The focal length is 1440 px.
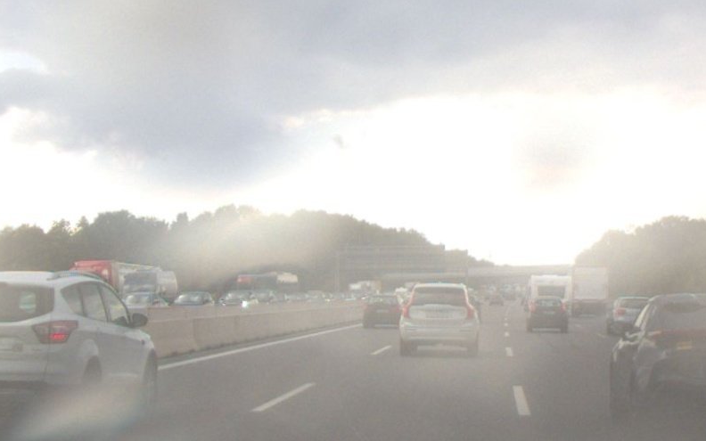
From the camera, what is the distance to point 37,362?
13350 mm

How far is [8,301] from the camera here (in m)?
13.3

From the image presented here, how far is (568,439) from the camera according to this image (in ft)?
51.1

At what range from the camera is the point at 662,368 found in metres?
12.9

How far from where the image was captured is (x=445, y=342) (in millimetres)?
33663

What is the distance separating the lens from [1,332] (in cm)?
1304

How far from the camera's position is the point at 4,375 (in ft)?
42.5

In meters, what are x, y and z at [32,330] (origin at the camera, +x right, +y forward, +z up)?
(-2.92, 13.47, -0.97)

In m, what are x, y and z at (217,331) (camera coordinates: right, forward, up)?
(-3.81, 41.19, -3.01)

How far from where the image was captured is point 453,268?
33.8 meters

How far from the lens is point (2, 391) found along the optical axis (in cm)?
1291

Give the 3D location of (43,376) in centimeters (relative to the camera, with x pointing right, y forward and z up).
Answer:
(-283, 1351, -137)
